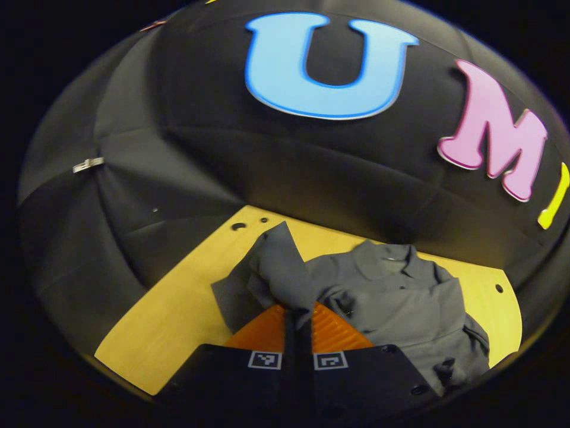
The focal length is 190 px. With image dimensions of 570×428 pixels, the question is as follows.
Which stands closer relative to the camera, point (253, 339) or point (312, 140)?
point (253, 339)

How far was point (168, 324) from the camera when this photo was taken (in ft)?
0.714

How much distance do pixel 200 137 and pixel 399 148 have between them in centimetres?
44.1

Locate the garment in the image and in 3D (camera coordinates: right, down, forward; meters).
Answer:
[395,297], at (0.229, 0.200, 0.315)

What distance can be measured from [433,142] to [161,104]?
64.2 centimetres

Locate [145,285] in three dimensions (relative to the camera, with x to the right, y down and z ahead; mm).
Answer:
(-544, 302, 537)

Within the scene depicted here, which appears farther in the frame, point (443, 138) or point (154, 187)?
point (154, 187)

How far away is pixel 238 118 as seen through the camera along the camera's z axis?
1.139 ft

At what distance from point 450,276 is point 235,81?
2.395 ft

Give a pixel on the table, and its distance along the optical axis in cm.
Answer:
[169,321], 22.4 cm

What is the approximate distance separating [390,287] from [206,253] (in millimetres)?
414

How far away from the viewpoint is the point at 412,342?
21.2 centimetres

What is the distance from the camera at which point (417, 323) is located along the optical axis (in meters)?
0.249

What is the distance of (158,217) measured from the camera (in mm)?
498

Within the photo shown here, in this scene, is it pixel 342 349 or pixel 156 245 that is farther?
pixel 156 245

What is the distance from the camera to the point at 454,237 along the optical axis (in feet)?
1.197

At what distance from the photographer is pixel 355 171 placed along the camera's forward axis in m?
0.358

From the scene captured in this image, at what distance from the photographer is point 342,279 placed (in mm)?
361

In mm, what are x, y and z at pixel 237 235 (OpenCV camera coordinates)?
(-117, 60, 456)
